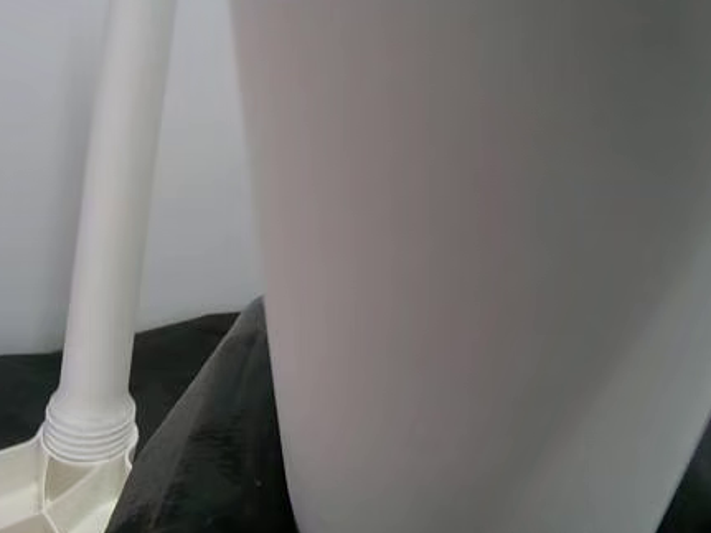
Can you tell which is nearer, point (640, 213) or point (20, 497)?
point (640, 213)

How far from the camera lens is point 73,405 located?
32.6 centimetres

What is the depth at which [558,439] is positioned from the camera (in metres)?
0.059

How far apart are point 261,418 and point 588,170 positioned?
37mm

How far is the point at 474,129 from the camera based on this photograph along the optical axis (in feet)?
0.161

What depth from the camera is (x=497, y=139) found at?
49 millimetres

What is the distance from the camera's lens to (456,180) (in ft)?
0.168

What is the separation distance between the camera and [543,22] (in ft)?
0.148

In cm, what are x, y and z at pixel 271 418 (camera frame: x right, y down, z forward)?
(-0.8, 1.5, 6.5)

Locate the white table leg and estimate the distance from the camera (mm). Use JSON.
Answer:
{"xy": [505, 296], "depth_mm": 55}

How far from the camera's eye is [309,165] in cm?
5.6

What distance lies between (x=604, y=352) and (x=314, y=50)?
0.114ft

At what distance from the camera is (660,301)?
5.5 centimetres

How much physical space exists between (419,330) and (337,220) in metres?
0.012

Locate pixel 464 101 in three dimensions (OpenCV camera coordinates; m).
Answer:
(0.008, -0.012, 0.048)

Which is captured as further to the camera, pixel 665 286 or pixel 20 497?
pixel 20 497

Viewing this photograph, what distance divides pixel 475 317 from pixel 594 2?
2.6 cm

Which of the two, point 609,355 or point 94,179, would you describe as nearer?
point 609,355
